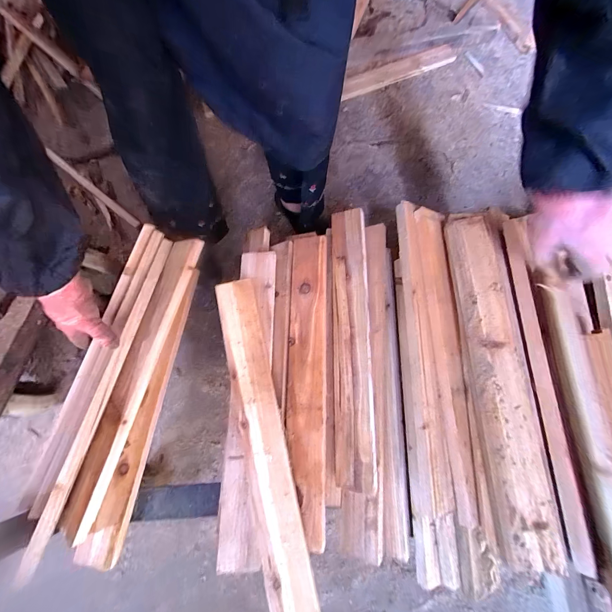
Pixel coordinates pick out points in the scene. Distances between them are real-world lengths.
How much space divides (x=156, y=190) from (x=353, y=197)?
54.0 cm

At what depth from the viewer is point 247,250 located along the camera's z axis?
53.0cm

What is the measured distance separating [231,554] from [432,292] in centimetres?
49.6

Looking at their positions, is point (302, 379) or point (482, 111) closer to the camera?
point (302, 379)

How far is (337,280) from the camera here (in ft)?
1.642

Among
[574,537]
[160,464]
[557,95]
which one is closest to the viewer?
[557,95]

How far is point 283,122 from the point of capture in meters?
0.423

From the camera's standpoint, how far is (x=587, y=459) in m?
0.331

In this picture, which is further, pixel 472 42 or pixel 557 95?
pixel 472 42

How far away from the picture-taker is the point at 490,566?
37.4cm

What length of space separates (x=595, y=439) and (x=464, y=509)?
0.603 ft

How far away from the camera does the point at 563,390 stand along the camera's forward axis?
0.364m

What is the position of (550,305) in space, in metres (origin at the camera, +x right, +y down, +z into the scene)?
(0.354, 0.000, 0.382)

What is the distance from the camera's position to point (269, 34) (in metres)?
0.322

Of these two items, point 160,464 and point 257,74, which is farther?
point 160,464

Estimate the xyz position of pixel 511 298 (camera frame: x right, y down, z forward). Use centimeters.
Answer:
(32.9, -1.2, 42.3)

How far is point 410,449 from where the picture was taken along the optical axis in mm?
418

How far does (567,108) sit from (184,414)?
0.834m

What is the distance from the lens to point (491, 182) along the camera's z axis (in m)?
0.847

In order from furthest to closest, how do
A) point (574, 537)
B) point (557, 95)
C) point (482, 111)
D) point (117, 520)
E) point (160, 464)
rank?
point (482, 111) → point (160, 464) → point (117, 520) → point (574, 537) → point (557, 95)

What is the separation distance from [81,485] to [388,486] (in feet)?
1.560

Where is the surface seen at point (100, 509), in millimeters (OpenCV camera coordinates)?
(-327, 324, 420)

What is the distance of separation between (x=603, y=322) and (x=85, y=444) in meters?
0.820
